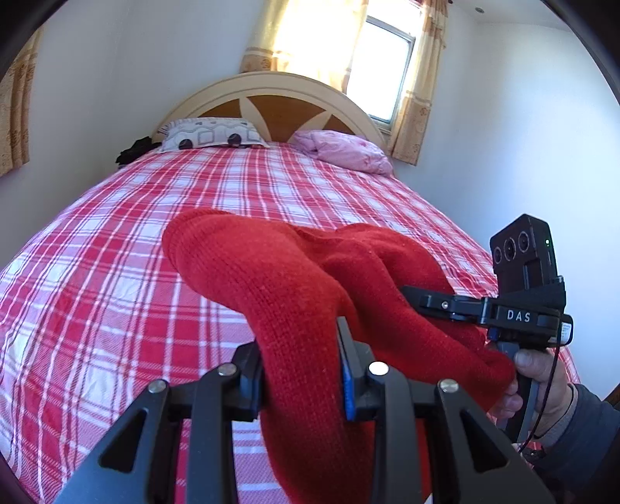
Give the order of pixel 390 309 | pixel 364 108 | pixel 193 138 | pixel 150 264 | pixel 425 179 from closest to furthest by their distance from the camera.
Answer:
pixel 390 309 → pixel 150 264 → pixel 193 138 → pixel 364 108 → pixel 425 179

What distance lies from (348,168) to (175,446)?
1.373m

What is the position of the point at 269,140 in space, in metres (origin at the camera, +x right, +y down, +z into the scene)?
(-0.246, -0.896, 1.539)

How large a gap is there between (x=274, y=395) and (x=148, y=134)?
199.0cm

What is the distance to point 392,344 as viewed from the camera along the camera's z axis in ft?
0.415

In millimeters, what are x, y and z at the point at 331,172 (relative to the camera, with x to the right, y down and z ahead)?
(135, -441, 1073)

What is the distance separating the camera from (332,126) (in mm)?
1533

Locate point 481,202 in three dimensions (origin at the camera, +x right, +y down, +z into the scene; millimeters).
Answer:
(1448, -504, 1472)

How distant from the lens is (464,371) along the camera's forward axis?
0.368 feet

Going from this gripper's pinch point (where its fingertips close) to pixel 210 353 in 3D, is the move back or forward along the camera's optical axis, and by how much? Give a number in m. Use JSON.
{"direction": "forward", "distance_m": 0.107}

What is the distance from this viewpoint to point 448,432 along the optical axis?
4.3 centimetres

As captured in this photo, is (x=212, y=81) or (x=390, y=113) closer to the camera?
(x=212, y=81)

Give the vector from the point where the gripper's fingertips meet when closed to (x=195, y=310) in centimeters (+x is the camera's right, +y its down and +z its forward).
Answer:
(-13.9, 2.5, 14.9)

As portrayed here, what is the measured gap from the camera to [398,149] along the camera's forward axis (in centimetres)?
164.3

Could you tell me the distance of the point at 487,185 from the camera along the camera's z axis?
140.2cm

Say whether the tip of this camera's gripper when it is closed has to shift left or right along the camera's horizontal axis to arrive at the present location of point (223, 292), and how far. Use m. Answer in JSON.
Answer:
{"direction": "left", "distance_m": 0.038}

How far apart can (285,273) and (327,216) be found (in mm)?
538

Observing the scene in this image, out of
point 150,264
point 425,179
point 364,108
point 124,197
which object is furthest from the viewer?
point 425,179

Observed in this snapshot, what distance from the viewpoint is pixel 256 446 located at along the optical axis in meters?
0.164

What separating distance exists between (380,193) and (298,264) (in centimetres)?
99.2

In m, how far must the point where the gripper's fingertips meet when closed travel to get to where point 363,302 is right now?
0.037

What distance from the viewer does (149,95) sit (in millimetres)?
1135

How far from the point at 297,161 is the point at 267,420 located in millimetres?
1184

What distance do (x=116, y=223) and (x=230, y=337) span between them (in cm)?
37.0

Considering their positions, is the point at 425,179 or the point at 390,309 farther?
the point at 425,179

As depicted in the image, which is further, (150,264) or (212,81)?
(212,81)

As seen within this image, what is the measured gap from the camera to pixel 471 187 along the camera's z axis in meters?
1.577
